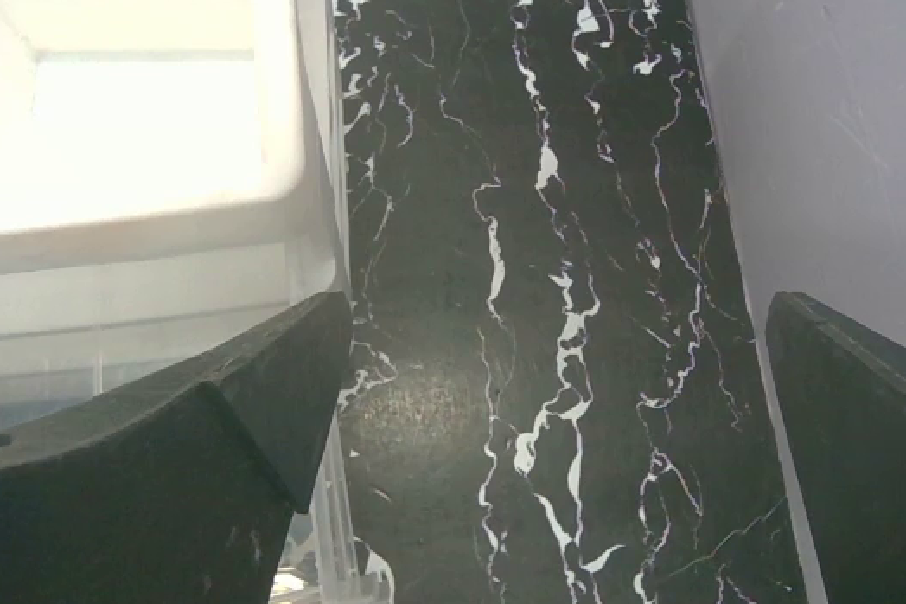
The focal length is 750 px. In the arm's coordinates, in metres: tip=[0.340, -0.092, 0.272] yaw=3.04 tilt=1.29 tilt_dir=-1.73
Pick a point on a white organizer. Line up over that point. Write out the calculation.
White organizer: at (89, 213)
Spot straight below the gripper: (458, 446)
Gap right in the image ~ -0.101 m
Gap up in the image ~ 0.024 m
Image right, in the arm's axes = (cos(yaw), sin(yaw)) = (cos(3.04), sin(3.04)) = (-0.995, 0.101)
Image up, in the arm's axes = (-sin(yaw), cos(yaw)) = (-0.101, -0.995)
Move = gap right * image right + gap up * image up = -0.101 * (-0.995, 0.101) + 0.024 * (-0.101, -0.995) = (0.098, -0.034) m
Goal = tip + move = (0.340, -0.092) + (0.098, -0.034) = (0.438, -0.126) m
Length of the move = sqrt(0.098**2 + (-0.034)**2) = 0.104 m
Lined up already (within 0.02 m)? 0.104 >= 0.02, so no
